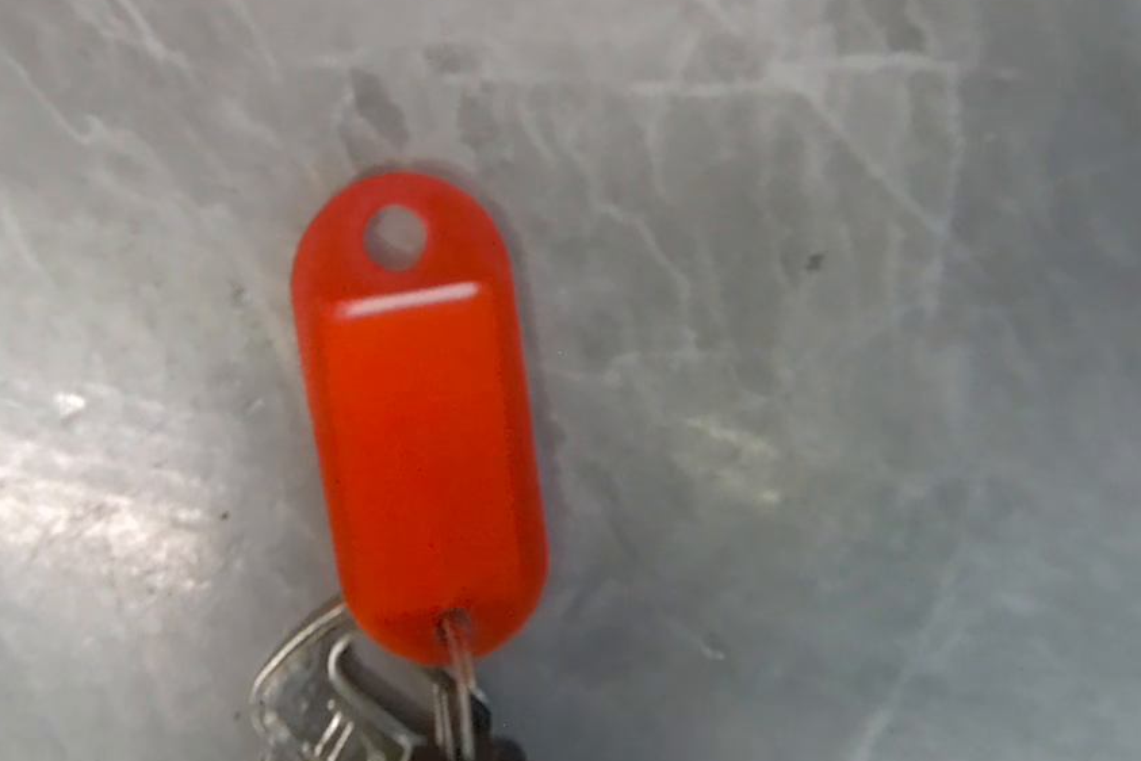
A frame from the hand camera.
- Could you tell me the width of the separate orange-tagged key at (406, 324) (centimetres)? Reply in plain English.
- The estimated width of the separate orange-tagged key at (406, 324) is 2.2 cm.
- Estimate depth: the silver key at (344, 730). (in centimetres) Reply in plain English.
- The silver key at (344, 730) appears at a camera distance of 10.3 cm.
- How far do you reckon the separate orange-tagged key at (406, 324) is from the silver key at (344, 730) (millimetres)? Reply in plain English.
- A string stretched from the separate orange-tagged key at (406, 324) to the silver key at (344, 730) would measure 46 mm.
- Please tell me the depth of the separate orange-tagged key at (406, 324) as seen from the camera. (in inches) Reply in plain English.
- The estimated depth of the separate orange-tagged key at (406, 324) from the camera is 3.5 in.
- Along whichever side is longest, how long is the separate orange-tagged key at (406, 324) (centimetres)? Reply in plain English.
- Measured along its longest side, the separate orange-tagged key at (406, 324) is about 4.3 cm.
